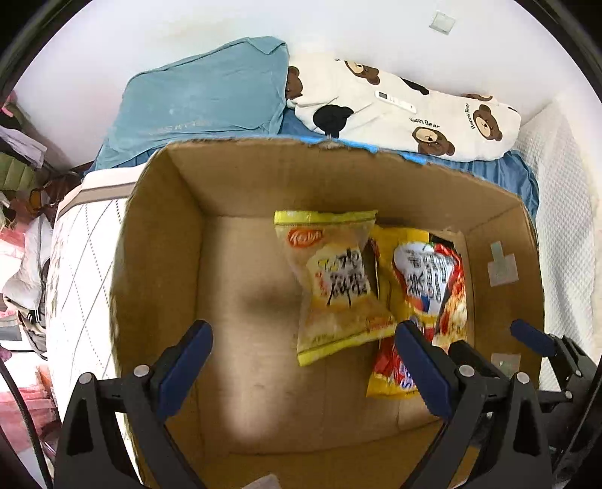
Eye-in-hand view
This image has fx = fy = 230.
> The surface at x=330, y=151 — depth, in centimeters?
It's 13.0 cm away.
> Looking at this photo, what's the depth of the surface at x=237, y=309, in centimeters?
Roughly 19.7 cm.
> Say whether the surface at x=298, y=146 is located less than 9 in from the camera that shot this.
Yes.
